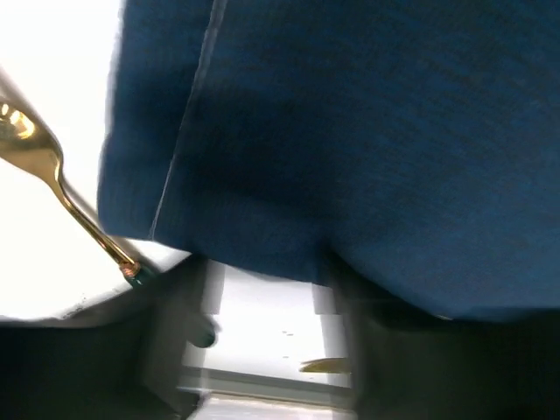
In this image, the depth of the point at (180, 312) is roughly 9.7 centimeters.
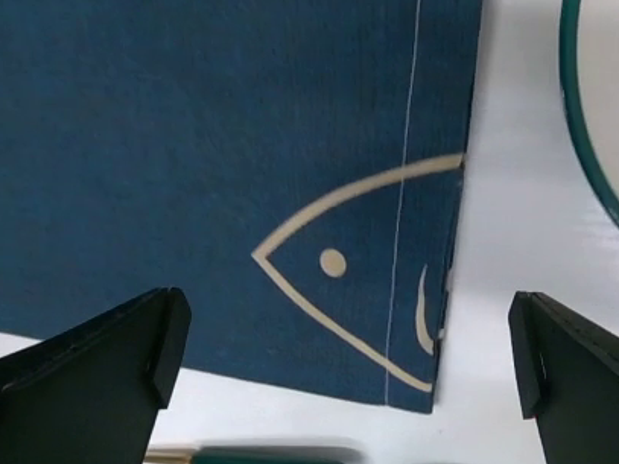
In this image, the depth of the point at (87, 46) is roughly 20.8 centimeters.
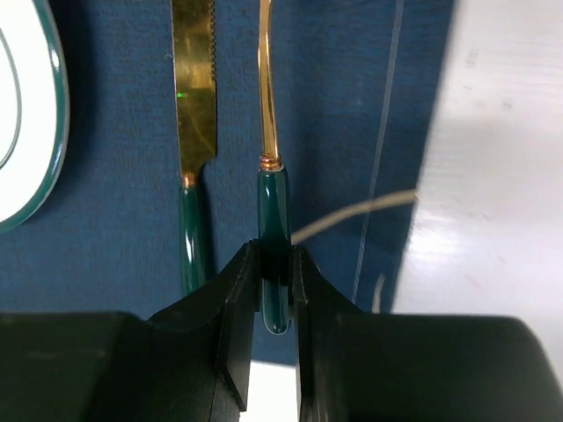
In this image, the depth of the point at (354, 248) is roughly 16.4 centimeters.
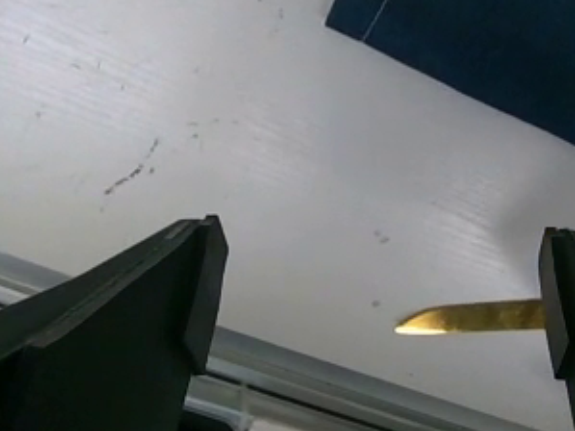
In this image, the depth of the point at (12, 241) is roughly 40.0 centimeters.
